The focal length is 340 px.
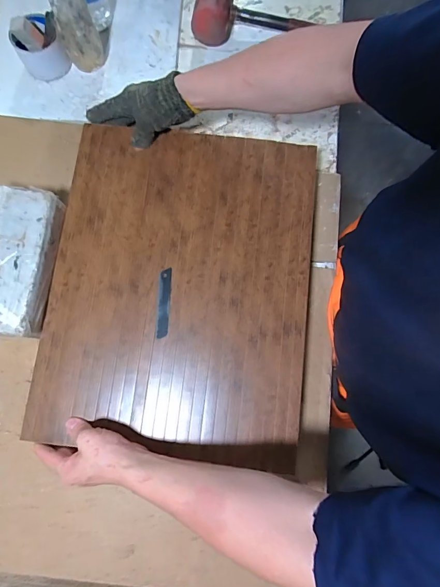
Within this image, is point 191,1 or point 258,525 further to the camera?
point 191,1

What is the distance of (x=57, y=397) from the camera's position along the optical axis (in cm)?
44.9

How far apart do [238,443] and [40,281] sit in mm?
335

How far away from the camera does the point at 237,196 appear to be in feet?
1.646

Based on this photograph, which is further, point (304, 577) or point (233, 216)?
point (233, 216)

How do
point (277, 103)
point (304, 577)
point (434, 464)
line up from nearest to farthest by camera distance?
point (434, 464)
point (304, 577)
point (277, 103)

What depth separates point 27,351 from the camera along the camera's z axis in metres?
0.518

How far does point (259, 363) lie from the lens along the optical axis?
17.79 inches

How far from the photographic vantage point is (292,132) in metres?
0.601

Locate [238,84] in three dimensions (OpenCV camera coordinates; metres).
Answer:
(0.023, -0.265, 0.430)

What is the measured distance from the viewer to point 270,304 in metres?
0.469

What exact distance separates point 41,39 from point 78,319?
505 millimetres

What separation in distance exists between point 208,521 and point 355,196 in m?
1.479

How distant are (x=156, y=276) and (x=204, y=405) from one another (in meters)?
0.190

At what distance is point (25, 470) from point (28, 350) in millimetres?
171

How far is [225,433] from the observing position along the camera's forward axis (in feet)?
1.445

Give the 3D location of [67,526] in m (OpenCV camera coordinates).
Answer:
(-0.211, 0.321, 0.469)

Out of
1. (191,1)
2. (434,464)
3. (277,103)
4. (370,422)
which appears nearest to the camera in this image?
(434,464)

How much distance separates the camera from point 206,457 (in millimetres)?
431

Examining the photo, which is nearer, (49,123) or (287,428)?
(287,428)

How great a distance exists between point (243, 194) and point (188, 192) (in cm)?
8.1

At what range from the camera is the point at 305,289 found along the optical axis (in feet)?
1.555

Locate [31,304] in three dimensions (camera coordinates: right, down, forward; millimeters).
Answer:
(-243, 14, 440)
